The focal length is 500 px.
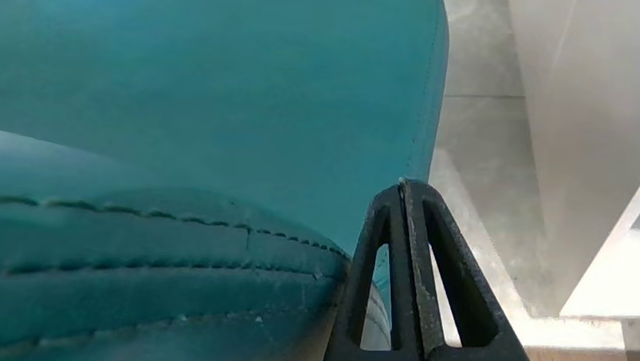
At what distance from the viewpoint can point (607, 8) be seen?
0.66 metres

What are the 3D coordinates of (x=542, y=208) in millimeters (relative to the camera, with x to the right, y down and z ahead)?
(436, 54, 947)

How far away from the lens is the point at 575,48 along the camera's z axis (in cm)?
79.0

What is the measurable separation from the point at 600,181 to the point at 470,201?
35.7 centimetres

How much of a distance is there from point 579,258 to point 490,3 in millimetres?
925

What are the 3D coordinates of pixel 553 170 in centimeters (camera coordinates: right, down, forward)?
(41.8, -1.7, 86.8)

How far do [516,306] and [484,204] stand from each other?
0.22 meters

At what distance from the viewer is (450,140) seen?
1.08 metres

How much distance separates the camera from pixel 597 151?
65.8cm

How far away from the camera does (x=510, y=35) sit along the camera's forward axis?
128.7cm

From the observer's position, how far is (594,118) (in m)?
0.68

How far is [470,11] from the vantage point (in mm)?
1365

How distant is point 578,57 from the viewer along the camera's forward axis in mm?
770

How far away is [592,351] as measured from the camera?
76.7 cm

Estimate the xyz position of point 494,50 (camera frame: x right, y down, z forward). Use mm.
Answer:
(441, -325, 1255)
